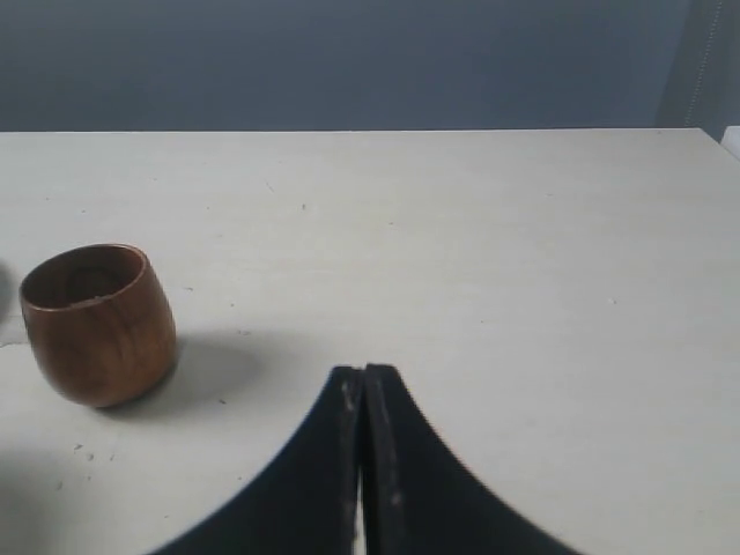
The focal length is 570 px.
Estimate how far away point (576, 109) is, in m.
0.889
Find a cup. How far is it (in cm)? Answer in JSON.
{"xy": [98, 325], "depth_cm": 29.6}
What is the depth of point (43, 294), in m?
0.327
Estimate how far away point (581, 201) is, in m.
0.531
